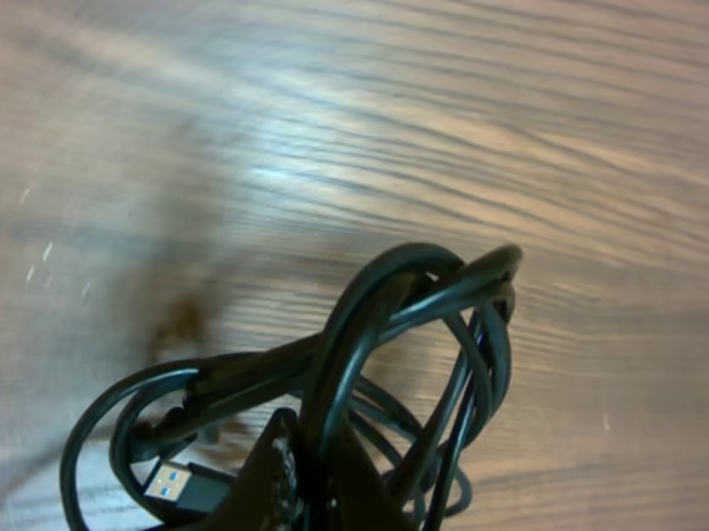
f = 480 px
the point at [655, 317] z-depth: 27.0 cm
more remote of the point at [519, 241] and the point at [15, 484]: the point at [519, 241]
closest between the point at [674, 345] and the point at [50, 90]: the point at [50, 90]
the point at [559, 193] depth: 23.9 cm
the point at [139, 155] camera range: 17.8 cm
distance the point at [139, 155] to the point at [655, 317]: 27.0 cm
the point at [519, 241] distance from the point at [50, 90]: 20.9 cm
